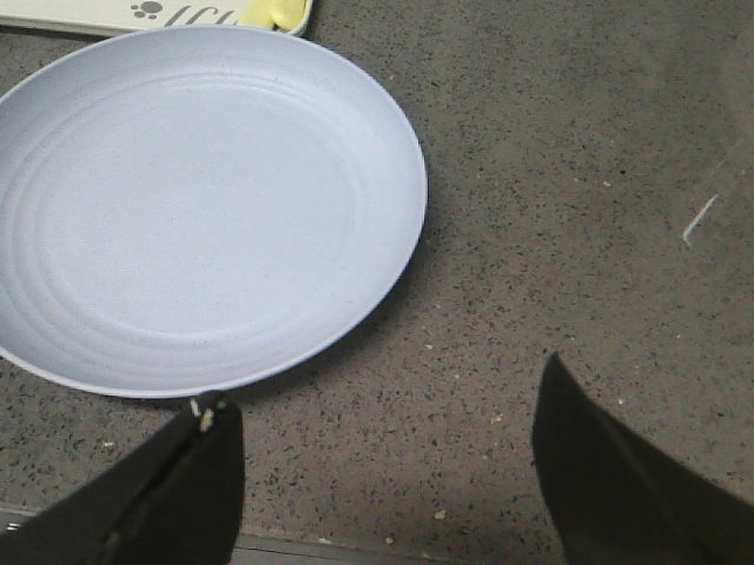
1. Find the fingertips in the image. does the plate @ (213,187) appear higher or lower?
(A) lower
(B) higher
B
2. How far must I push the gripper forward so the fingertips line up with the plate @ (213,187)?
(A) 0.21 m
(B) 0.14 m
A
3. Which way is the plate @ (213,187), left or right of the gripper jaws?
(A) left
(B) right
A
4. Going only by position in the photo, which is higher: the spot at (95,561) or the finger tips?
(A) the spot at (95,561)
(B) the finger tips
B
